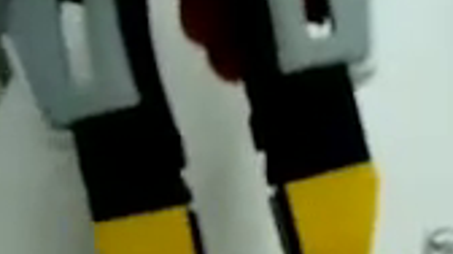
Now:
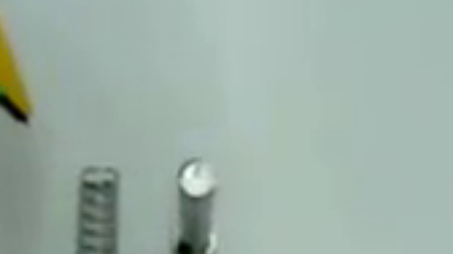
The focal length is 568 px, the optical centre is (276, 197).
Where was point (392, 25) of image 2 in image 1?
out of view
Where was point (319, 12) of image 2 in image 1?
out of view
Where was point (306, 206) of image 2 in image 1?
out of view
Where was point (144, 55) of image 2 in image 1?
out of view
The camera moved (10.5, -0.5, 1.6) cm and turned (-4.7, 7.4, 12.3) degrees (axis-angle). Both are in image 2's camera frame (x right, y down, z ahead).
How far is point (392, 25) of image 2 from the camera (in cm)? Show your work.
Match in image 1: out of view, so can't triangulate
Depth ~ 27.6 cm
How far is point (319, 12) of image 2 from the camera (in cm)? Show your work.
Match in image 1: out of view, so can't triangulate
Depth ~ 27.2 cm
